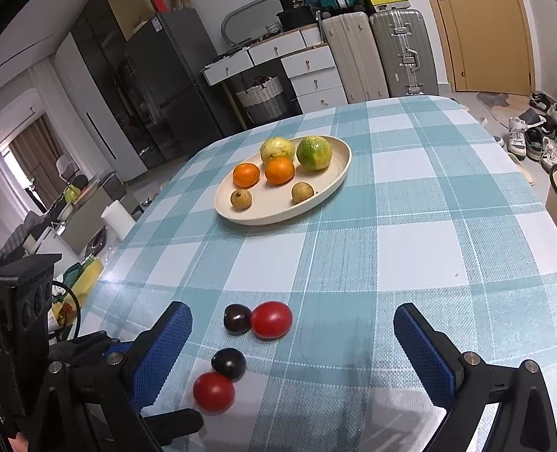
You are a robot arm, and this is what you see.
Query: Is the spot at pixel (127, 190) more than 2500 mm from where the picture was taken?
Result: No.
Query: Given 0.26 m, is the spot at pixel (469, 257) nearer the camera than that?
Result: Yes.
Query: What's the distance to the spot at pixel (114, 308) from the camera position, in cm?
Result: 30.1 cm.
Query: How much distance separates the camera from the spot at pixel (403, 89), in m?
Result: 1.279 m.
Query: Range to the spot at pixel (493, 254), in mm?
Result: 148 mm.
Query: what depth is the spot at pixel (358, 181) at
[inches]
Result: 11.4 in.
